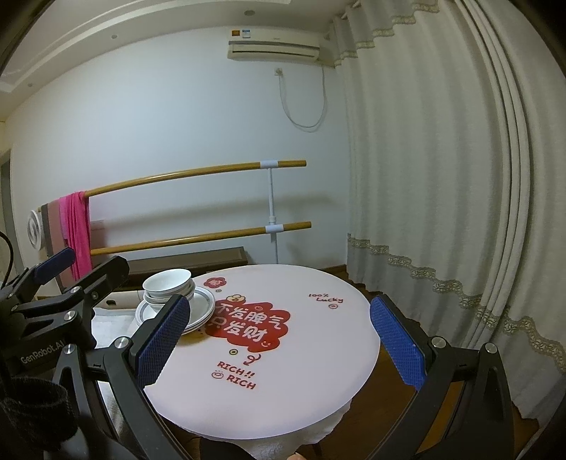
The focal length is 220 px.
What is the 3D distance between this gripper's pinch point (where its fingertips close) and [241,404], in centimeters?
26.4

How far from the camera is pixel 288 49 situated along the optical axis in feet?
4.785

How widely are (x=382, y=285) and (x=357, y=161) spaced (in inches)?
40.42

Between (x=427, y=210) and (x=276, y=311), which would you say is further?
(x=427, y=210)

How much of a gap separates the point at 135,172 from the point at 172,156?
351mm

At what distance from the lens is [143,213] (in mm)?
1552

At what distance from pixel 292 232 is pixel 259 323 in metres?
1.536

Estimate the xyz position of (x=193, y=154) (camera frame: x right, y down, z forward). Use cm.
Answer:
(-69.7, -64.6, 159.2)

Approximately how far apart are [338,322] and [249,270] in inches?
13.87

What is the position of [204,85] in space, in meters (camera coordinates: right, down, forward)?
(-0.634, -1.258, 1.464)

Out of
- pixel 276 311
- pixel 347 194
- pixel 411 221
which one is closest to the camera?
pixel 276 311

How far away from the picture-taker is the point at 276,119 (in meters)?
1.713

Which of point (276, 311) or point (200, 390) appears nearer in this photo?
point (200, 390)

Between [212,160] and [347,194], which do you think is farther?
[347,194]

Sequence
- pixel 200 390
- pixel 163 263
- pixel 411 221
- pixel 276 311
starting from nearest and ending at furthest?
pixel 200 390 < pixel 276 311 < pixel 411 221 < pixel 163 263

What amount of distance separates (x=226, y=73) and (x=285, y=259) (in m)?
1.790

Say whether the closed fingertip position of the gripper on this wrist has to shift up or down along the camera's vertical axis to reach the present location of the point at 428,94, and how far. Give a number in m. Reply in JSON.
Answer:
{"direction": "up", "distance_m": 0.809}

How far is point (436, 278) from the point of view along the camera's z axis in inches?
38.82

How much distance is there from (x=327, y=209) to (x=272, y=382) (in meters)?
1.841

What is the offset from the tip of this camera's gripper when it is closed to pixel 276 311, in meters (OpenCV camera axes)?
(-0.008, 0.145, 0.360)

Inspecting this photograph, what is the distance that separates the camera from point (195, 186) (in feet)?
5.343

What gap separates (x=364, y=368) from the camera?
30.3cm

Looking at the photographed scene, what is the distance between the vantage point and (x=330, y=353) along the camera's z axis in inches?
13.92

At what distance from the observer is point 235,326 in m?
0.442

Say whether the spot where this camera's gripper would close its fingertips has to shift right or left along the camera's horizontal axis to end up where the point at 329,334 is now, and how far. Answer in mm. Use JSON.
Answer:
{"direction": "right", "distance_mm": 102}

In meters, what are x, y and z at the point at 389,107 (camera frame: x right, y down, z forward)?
(0.761, -0.874, 1.179)

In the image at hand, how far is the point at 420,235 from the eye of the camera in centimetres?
111.8
